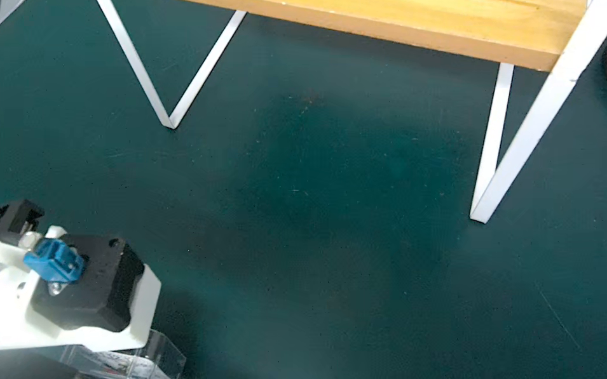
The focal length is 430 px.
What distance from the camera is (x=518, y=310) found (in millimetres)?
316

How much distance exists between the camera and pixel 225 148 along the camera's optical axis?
0.403 meters

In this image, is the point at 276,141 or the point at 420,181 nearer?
the point at 420,181

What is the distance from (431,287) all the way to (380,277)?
0.122 ft

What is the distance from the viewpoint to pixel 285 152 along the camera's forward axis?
1.304 feet

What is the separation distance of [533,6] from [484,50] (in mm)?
34

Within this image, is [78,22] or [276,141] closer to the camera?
[276,141]

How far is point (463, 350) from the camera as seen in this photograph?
1.001 feet

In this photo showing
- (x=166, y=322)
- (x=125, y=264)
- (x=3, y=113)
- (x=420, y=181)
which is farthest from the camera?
(x=3, y=113)

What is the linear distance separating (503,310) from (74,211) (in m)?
0.360

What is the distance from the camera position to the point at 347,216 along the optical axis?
361mm

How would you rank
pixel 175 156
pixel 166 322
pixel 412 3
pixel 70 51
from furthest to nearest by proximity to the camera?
pixel 70 51 > pixel 175 156 > pixel 166 322 > pixel 412 3

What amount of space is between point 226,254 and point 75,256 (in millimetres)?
180

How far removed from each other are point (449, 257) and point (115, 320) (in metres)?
0.252

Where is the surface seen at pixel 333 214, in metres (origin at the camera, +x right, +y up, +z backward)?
(0.025, -0.019, -0.362)

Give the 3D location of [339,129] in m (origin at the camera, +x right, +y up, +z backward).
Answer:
(0.034, 0.054, -0.406)

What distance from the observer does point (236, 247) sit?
0.353 meters

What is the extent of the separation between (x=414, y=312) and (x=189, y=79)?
0.311 meters

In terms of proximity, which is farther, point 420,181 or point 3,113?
point 3,113

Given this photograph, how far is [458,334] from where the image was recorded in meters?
0.310

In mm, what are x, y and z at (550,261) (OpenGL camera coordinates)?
(183, -49, -332)

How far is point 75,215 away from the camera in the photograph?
1.235 feet

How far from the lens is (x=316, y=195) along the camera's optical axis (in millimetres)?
372
